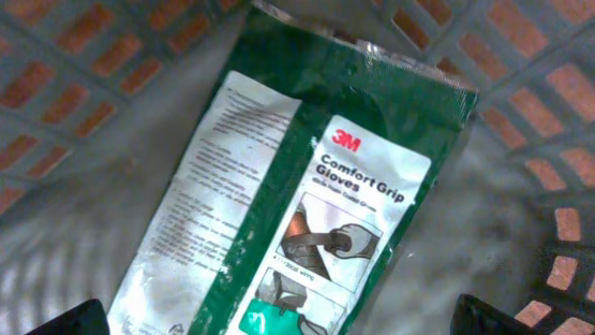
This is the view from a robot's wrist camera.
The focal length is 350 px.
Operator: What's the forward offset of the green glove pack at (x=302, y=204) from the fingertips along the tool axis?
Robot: 0.11 m
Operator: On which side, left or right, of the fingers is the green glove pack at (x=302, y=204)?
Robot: Right
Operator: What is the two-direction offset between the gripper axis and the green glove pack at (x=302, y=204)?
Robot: 0.01 m right, then 0.02 m down
